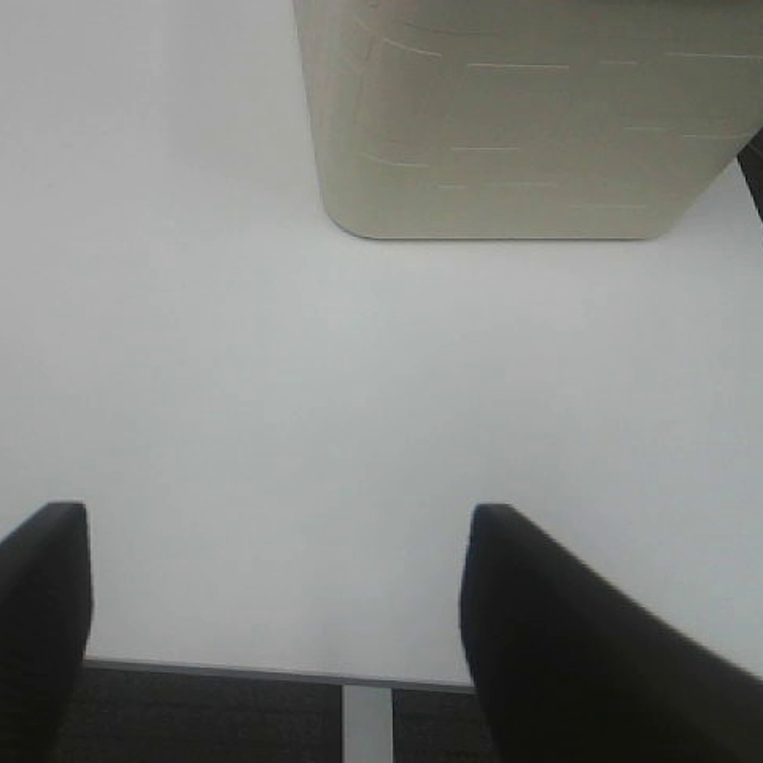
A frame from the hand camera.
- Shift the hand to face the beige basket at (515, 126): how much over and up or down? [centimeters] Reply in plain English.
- Roughly 10.1 centimetres to the right and 4.3 centimetres up.
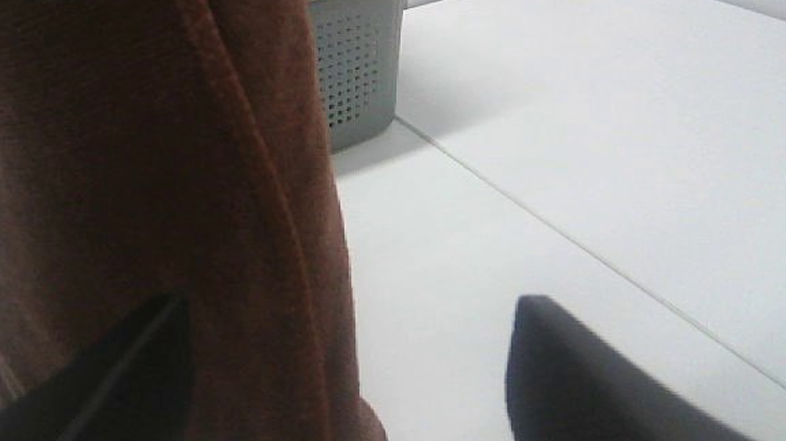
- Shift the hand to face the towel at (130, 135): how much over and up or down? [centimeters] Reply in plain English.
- Roughly 3.5 centimetres to the left and 3.8 centimetres up.
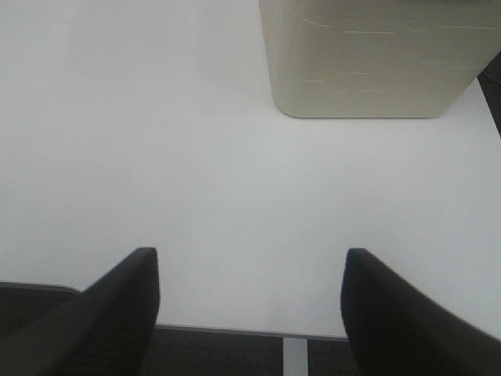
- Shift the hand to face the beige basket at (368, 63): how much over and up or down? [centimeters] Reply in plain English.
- Roughly 10.1 centimetres to the right and 4.2 centimetres up.
